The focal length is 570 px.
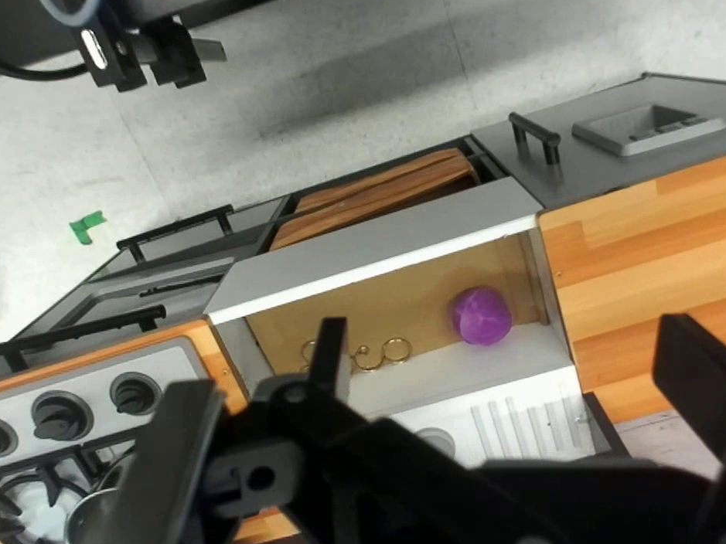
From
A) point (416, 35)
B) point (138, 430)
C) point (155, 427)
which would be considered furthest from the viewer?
point (416, 35)

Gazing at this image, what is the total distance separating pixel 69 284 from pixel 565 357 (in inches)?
39.60

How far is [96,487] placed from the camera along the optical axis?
22.67 inches

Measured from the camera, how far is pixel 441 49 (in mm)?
972

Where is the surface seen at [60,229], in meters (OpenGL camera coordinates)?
(-0.583, 0.082, -1.145)

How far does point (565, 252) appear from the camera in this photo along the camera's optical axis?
48.3cm

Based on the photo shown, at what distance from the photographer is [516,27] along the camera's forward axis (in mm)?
950

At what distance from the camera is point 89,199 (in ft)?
3.671

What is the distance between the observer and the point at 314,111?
1.026 metres

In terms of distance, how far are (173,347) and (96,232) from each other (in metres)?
0.696

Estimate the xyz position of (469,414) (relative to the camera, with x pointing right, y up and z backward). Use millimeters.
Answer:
(110, -147, -576)

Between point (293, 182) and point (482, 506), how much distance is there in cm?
103.2

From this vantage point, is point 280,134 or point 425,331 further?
point 280,134

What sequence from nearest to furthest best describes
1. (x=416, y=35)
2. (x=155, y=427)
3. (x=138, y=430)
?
(x=155, y=427)
(x=138, y=430)
(x=416, y=35)

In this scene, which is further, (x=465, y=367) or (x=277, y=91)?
(x=277, y=91)

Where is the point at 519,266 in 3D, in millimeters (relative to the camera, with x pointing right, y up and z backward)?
(171, 6, -606)

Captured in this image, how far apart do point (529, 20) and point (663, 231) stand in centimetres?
61.6

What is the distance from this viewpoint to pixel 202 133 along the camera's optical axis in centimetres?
105.5

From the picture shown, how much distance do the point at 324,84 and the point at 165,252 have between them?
15.61 inches

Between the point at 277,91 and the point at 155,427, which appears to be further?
the point at 277,91

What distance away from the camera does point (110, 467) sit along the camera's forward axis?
22.42 inches

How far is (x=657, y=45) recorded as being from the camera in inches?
37.18

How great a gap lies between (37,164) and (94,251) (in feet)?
0.606
